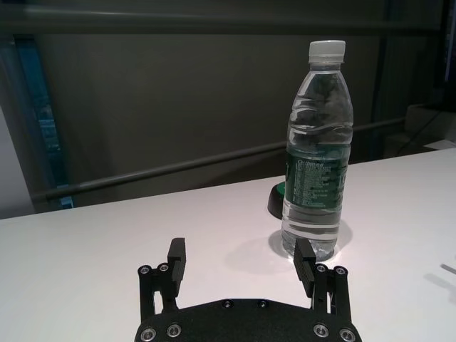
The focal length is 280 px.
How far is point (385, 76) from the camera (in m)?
1.116
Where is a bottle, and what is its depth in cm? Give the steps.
Position in the image: (320, 131)
Edges: (287, 147), (349, 151)
Span in the image = √((349 - 287)² + (151 - 147)²) = 62 px
Real span ≈ 5.9 cm
Depth = focal length · real span / span in the image = 280 · 5.9 / 62 = 26.6 cm
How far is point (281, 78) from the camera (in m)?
0.975
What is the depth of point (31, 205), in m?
0.448
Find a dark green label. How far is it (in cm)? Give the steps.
Position in the image: (315, 181)
Edges: (285, 178), (344, 185)
Span in the image = √((344 - 285)² + (185 - 178)²) = 59 px
Real span ≈ 5.8 cm
Depth = focal length · real span / span in the image = 280 · 5.8 / 59 = 27.5 cm
